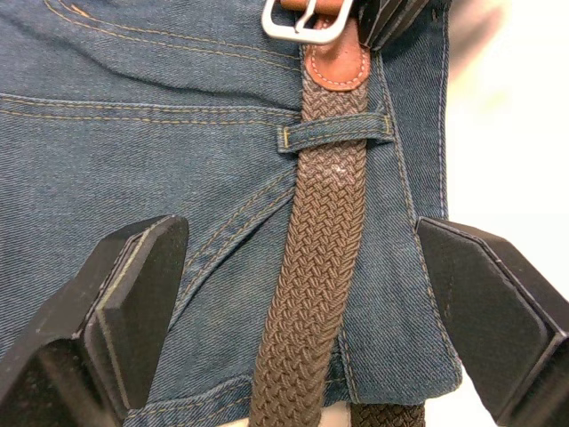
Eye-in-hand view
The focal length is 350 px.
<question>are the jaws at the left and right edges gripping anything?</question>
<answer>No, those two jaws are apart with nothing clamped between them, though they may be touching the blue fabric.</answer>
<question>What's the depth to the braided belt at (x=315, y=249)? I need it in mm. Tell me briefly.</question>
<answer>It's roughly 139 mm from the lens.</answer>
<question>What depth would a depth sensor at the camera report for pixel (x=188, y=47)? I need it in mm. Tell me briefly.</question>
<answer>Approximately 161 mm.</answer>
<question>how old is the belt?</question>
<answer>Can't tell the belt's age from the photo.</answer>
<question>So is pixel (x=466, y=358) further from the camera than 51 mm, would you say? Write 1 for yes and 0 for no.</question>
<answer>1</answer>
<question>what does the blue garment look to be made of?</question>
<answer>Blue denim</answer>
